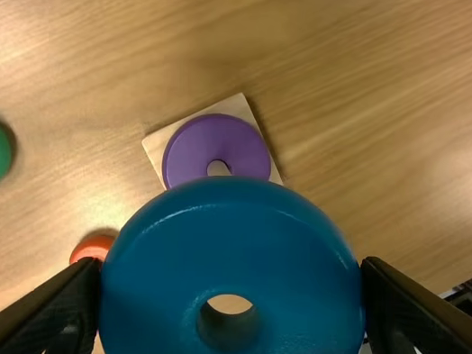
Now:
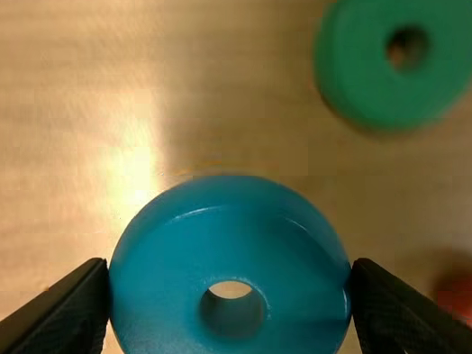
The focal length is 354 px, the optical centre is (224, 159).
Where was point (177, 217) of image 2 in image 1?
moved
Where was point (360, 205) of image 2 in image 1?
[11, 229]
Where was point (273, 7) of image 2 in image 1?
out of view
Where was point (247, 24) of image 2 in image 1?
out of view
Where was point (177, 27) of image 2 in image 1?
out of view
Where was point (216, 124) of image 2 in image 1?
out of view
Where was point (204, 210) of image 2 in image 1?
moved
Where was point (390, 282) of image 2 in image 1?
on the gripper
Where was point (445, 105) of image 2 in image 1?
out of view
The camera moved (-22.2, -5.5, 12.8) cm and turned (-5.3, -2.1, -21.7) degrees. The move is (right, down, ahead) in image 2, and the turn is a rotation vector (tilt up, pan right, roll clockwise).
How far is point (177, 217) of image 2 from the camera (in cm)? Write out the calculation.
Same point in image 1: it moved, so can't triangulate
Depth by eye ≈ 7.9 cm
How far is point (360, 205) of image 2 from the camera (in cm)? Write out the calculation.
Same point in image 1: (11, 229)
Lens distortion: small
Corrected for the turn = (11, 229) rotated by (5.3, 2.1, 21.7) degrees = (24, 116)
Disparity in x = 24 - 360 = -336 px
Pixels from centre = 24 - 224 = -200 px
Depth = (focal length × move right - pixels from centre × move ahead) / disparity = (354 × (-22.2) - (-200) × 12.8) / (-336) = (-7858.8 - (-2560)) / (-336) = -5298.8 / (-336) = 15.8 cm
